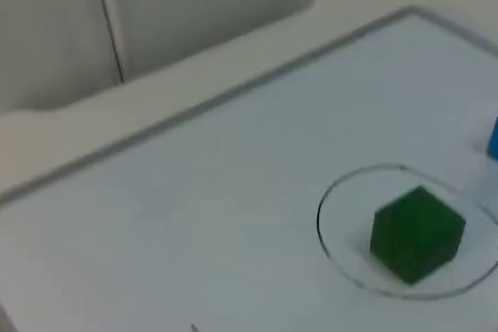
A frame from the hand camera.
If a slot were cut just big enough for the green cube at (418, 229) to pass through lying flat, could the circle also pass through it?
no
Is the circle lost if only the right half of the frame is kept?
no
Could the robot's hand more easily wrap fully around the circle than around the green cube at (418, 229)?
no
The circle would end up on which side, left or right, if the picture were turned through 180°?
left
